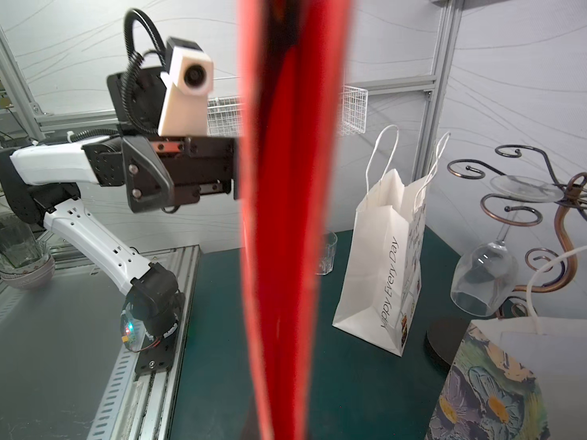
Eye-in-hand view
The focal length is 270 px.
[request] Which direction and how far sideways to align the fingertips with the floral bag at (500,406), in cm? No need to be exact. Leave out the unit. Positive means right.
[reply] +20
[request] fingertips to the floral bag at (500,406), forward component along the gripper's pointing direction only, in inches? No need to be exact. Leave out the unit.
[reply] 3
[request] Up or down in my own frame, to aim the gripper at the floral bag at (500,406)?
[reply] down
